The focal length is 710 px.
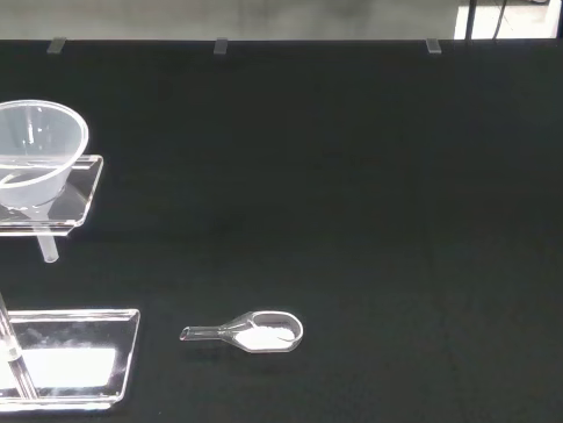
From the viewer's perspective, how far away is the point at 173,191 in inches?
31.04

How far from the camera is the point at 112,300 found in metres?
0.665

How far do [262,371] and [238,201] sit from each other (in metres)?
0.228

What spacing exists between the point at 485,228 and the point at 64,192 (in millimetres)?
440

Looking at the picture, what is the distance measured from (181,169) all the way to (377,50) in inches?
15.14

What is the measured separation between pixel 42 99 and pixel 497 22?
2370 millimetres

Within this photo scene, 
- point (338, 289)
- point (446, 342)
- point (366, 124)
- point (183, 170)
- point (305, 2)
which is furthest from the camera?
point (305, 2)

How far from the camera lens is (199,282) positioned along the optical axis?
0.681 metres

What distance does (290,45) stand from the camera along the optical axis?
1.046 metres

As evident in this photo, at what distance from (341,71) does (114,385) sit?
56.5cm

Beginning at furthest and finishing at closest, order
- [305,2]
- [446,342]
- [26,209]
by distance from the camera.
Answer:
[305,2]
[446,342]
[26,209]

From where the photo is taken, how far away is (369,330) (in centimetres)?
63.5

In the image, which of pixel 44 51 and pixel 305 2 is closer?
pixel 44 51

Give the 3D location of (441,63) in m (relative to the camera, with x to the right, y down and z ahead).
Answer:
(0.229, -0.212, 1.005)

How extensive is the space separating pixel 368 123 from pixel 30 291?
44.5 centimetres

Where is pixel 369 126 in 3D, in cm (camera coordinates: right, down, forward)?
(11.1, -10.8, 88.5)

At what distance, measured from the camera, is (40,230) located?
1.556 feet

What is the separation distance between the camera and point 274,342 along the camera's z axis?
0.619m

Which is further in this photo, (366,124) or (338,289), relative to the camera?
(366,124)

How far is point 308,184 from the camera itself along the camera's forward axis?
797 millimetres

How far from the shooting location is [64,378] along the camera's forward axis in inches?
23.56

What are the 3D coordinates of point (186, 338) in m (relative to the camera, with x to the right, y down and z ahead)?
(-0.083, 0.112, 0.627)

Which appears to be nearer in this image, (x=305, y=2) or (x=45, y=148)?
(x=45, y=148)
